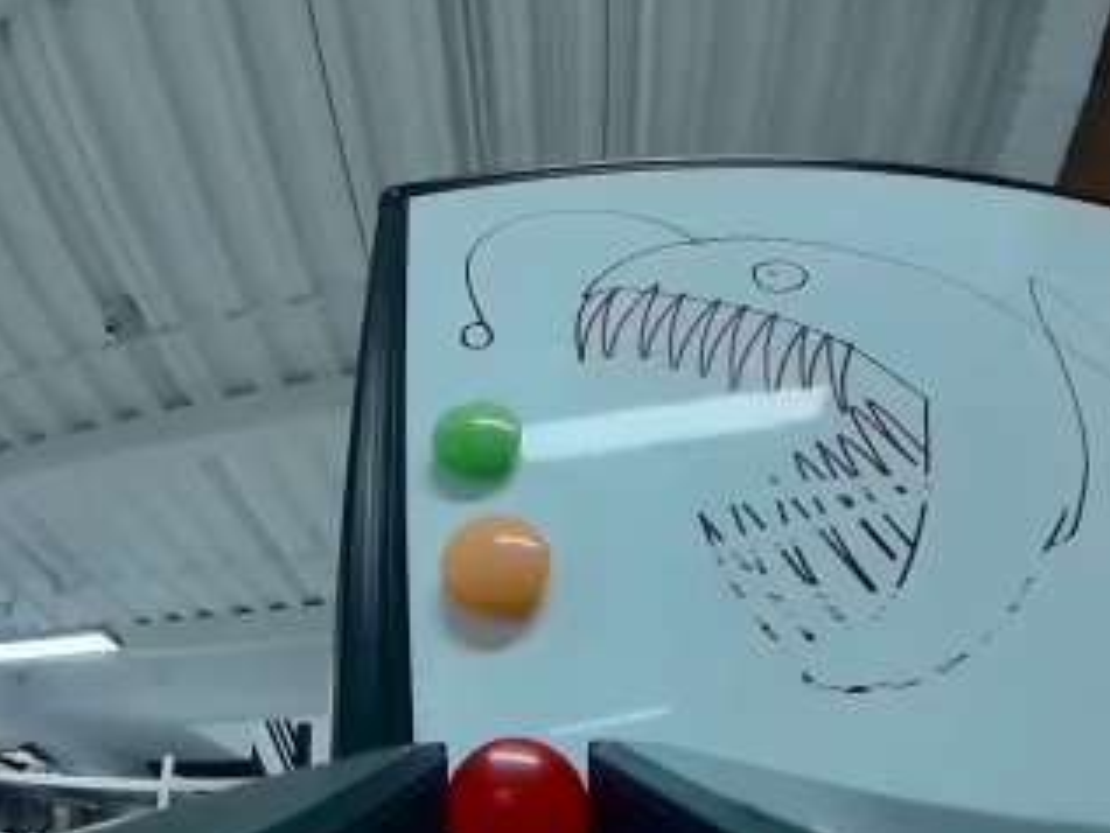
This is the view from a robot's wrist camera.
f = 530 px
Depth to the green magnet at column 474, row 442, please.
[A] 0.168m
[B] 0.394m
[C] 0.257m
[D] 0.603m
[A]
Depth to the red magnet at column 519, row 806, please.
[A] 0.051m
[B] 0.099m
[B]
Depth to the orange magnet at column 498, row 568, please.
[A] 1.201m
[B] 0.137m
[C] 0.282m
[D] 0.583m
[B]
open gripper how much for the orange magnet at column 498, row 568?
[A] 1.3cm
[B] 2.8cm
[B]
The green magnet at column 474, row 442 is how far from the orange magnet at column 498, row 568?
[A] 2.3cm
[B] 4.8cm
[B]
